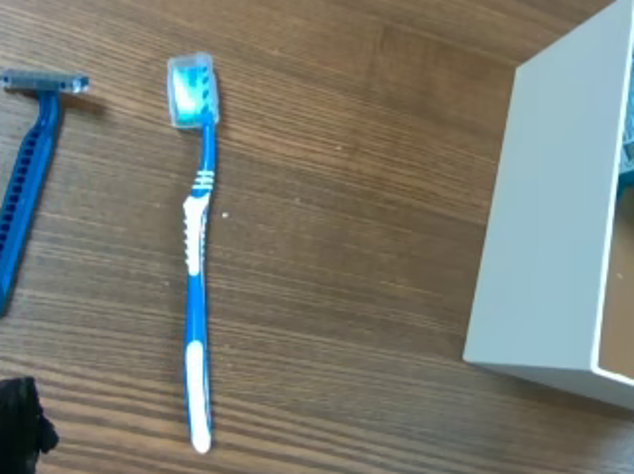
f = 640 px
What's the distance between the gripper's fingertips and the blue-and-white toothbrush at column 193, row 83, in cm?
24.5
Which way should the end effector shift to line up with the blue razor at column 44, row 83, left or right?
left
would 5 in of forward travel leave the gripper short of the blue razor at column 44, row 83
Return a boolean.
true
